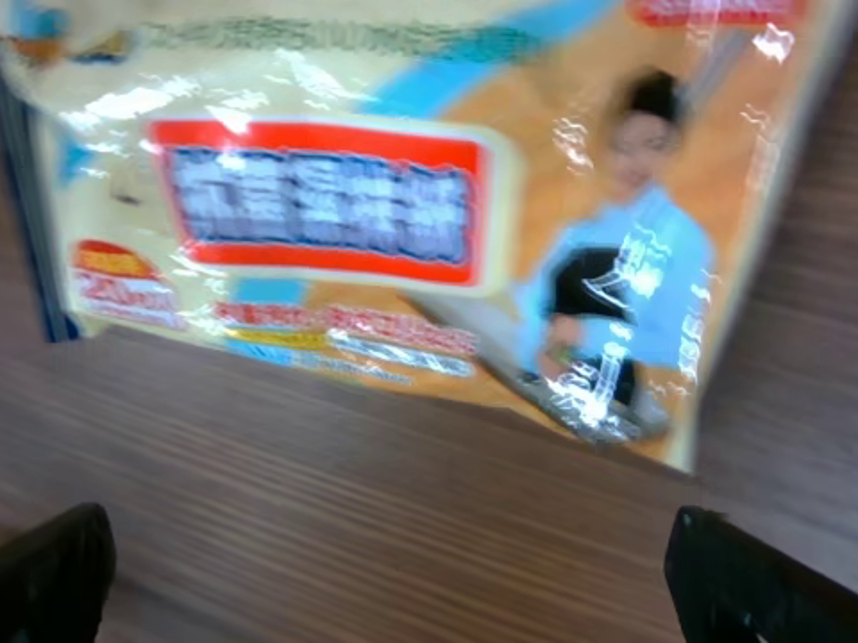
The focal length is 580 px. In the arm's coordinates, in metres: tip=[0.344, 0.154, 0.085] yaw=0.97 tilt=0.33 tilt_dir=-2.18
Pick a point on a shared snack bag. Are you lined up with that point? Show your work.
Shared snack bag: pixel (424, 197)
Going straight down, the gripper lands at: (477, 343)
Offset right in the image ≈ -0.013 m
Offset up in the image ≈ 0.041 m
Image right, in the arm's axes = (cos(yaw), sin(yaw)) = (cos(0.97), sin(0.97)) = (0.565, 0.825)
Image up, in the arm's axes = (-sin(yaw), cos(yaw)) = (-0.825, 0.565)
Move = offset right · image right + offset up · image up = -0.013 · (0.565, 0.825) + 0.041 · (-0.825, 0.565) = (-0.041, 0.012) m
Goal = tip + move = (0.344, 0.154) + (-0.041, 0.012) = (0.303, 0.166) m
Distance to move = √((-0.041)² + 0.012²) = 0.043 m
Lined up (within 0.02 m)? 0.043 ≥ 0.02, so no
